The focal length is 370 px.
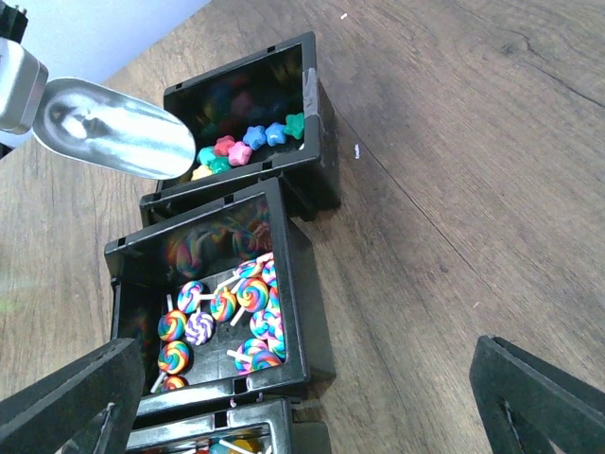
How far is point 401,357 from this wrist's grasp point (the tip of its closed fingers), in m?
0.155

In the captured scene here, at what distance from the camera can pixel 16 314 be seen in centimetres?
40.2

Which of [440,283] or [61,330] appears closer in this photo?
[440,283]

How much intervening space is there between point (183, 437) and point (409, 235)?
18.5 cm

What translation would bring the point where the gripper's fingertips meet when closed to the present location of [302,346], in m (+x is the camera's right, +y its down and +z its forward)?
(-0.001, 0.023, 0.081)

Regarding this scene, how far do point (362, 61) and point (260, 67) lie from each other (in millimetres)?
113

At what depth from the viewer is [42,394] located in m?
0.064

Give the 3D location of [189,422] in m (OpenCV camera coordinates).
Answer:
(-0.055, 0.097, 0.181)

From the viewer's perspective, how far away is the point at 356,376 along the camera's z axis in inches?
9.24

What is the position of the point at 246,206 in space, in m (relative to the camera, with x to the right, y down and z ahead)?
(-0.035, -0.013, 0.234)

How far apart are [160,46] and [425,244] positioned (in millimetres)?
487

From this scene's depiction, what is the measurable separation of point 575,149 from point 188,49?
1.507ft

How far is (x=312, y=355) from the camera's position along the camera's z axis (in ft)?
0.668

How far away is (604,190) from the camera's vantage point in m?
0.224

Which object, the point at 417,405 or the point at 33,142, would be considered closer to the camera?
the point at 417,405

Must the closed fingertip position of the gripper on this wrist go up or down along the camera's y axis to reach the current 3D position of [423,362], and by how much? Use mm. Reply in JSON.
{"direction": "down", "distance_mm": 48}

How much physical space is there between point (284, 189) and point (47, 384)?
0.634ft

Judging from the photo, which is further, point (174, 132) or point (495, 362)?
point (174, 132)

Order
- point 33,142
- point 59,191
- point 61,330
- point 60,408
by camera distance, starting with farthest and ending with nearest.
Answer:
point 33,142
point 59,191
point 61,330
point 60,408

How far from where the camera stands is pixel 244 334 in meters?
0.277

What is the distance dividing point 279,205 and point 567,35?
0.859ft

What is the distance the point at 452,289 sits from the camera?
0.234m

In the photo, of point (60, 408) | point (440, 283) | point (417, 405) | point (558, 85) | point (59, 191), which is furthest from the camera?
point (59, 191)

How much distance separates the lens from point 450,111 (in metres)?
0.292

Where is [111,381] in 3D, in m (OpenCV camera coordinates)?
(-0.042, 0.034, 0.081)

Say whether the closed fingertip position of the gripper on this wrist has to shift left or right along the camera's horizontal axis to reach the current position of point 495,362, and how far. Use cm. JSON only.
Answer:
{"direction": "right", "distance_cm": 4.3}

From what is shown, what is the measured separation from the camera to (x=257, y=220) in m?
0.249
